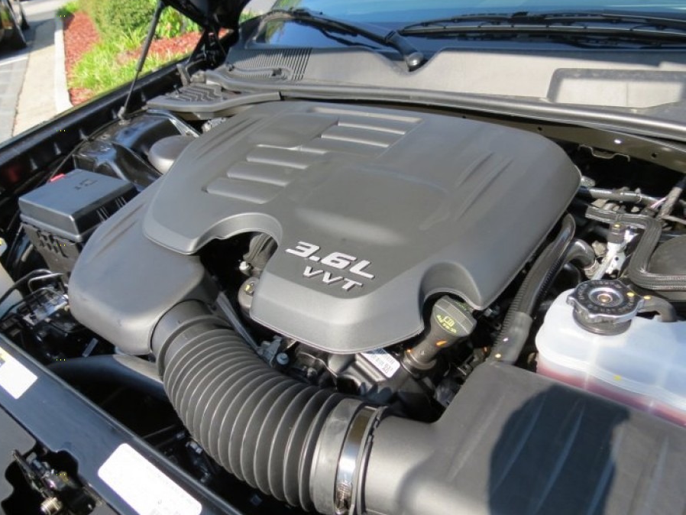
(1) Let's figure out how wide the air intake hose @ x=261, y=415 is.
A. 23.9 centimetres
B. 11.2 centimetres
Solution: B
(2) How about the coolant reservoir cap @ x=605, y=306, does it exceed 15 centimetres across?
A. Yes
B. No
Solution: B
(3) How far is the metal hose clamp from where the picture was taken?
A. 34.4 centimetres
B. 16.8 centimetres
C. 70.5 centimetres
D. 144.6 centimetres
Solution: C
